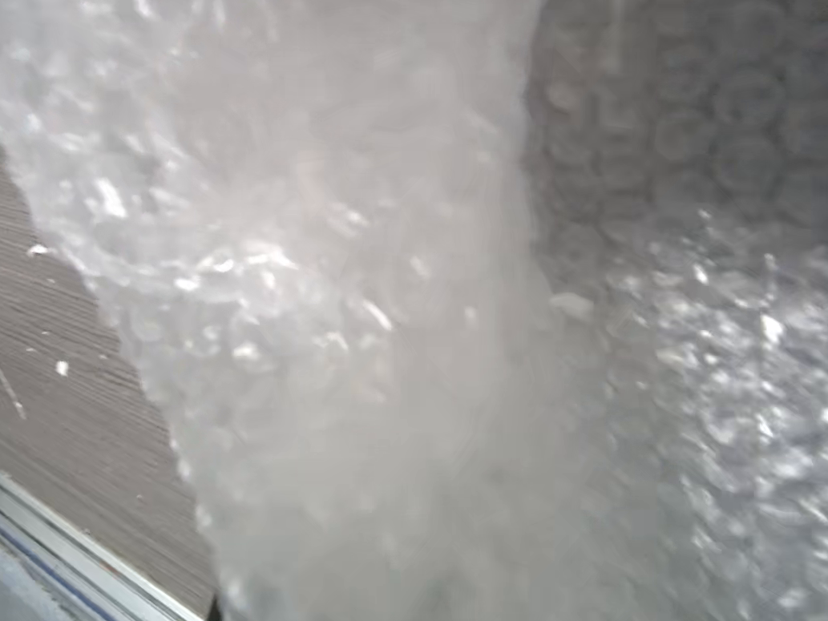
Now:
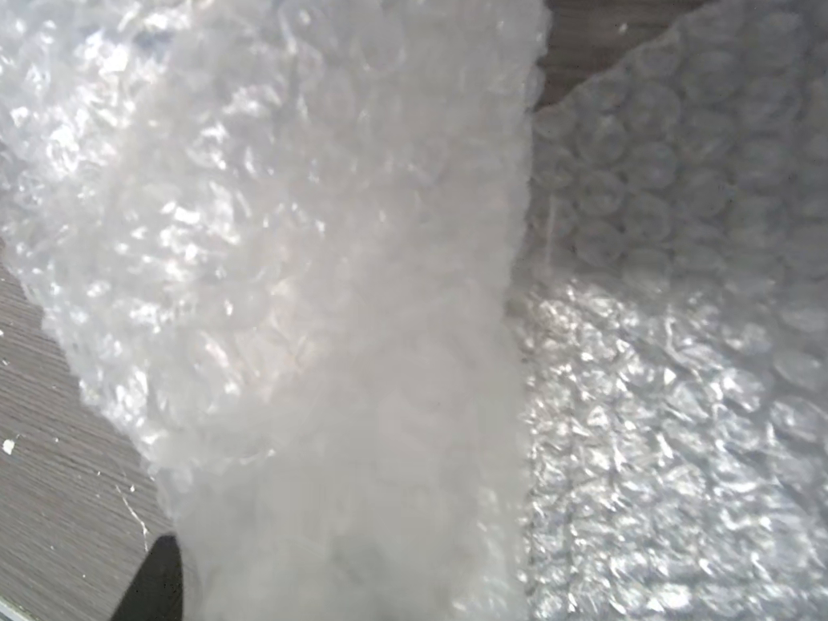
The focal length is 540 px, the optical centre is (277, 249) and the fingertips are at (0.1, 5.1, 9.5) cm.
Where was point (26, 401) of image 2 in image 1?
[73, 319]
